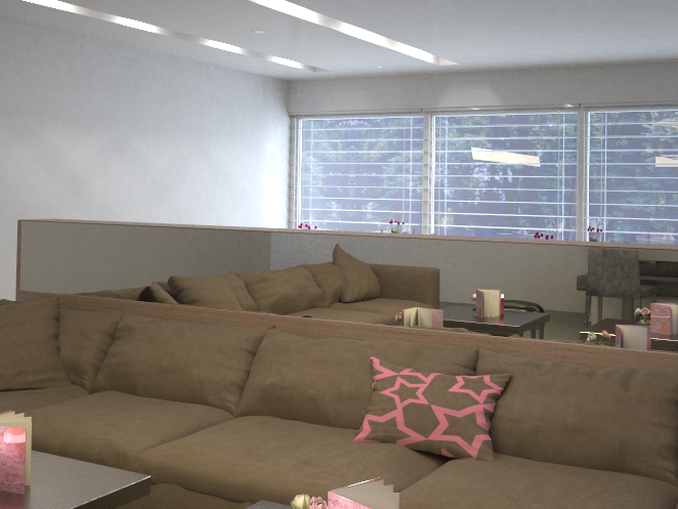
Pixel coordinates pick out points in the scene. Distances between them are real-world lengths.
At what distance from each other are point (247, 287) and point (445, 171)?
6899 millimetres

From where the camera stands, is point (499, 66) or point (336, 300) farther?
point (499, 66)

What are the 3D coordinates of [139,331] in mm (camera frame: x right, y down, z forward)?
(-758, 290, 3481)

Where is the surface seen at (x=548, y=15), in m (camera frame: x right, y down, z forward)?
(1.56, -1.78, 6.64)

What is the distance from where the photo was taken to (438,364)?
115 inches

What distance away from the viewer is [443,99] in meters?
10.00

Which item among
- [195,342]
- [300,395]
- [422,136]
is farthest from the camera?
[422,136]

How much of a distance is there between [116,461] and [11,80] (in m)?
5.27

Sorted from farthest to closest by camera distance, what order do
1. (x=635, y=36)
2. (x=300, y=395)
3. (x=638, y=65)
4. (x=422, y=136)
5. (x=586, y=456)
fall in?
(x=422, y=136), (x=638, y=65), (x=635, y=36), (x=300, y=395), (x=586, y=456)

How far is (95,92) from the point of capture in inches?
318

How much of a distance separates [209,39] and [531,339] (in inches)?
223

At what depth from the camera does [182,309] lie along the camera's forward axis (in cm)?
373

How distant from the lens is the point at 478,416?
8.91 ft

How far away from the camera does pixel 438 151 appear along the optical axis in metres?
10.1

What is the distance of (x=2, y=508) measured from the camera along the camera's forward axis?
7.14 ft

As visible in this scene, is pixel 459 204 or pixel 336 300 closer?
pixel 336 300

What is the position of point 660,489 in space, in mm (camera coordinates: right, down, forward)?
(846, 614, 2468)

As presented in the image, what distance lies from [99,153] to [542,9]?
13.6 feet

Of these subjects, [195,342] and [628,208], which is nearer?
[195,342]

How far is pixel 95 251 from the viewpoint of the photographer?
13.0ft

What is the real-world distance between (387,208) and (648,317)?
7761mm

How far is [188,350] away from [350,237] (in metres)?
0.72

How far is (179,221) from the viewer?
926 cm
